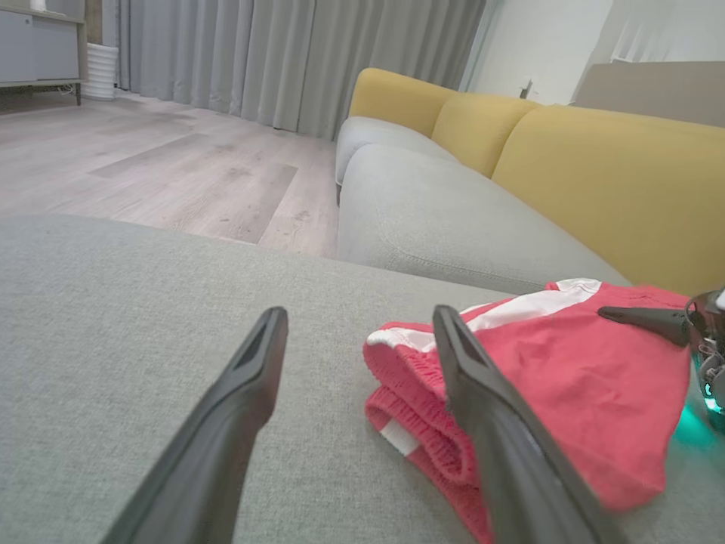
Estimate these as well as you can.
Which of these is closer to the viewer: the spot at pixel (180, 372) or the spot at pixel (183, 100)?
The spot at pixel (180, 372).
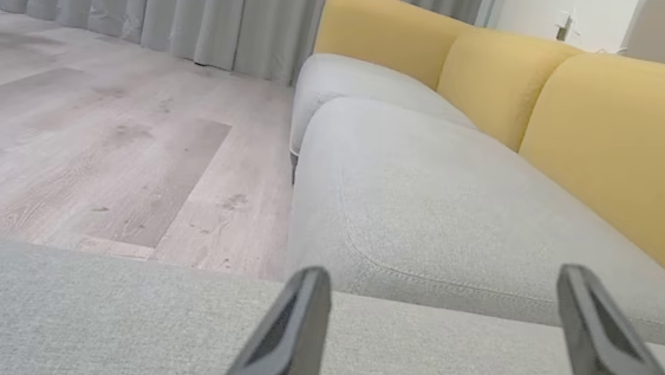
Which of these is closer to the viewer: the spot at pixel (633, 172) or the spot at pixel (649, 50)?
The spot at pixel (633, 172).
